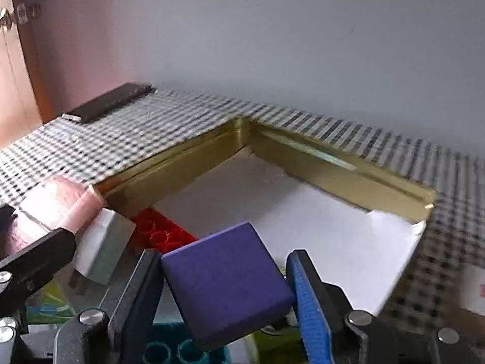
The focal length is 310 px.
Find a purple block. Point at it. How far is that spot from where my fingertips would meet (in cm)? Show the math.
Where the fingertips would meet: pixel (226, 261), depth ~ 12.9 cm
Purple block: pixel (229, 288), depth ~ 10.1 cm
Ahead = object depth - fingertip depth = 10.1 - 12.9 = -2.8 cm
Right of the fingertips ~ 0.1 cm
Down from the fingertips ~ 0.2 cm
Distance = sqrt(ahead**2 + right**2 + down**2) = sqrt((-2.8)**2 + 0.1**2 + 0.2**2) = 2.8 cm
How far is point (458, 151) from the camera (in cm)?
31.5
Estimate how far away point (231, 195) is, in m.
0.264
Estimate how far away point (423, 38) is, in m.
0.286
